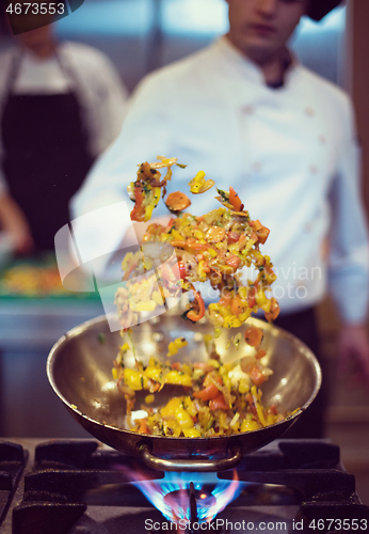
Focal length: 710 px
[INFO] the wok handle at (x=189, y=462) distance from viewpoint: 29.1 inches.
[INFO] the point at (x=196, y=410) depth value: 36.0 inches.
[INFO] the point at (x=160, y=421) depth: 35.5 inches.
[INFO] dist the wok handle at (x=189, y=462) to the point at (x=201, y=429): 6.2 inches.
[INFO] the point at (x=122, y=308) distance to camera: 35.7 inches.
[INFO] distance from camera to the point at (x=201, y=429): 35.3 inches.
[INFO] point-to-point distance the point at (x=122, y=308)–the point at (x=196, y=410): 6.4 inches.
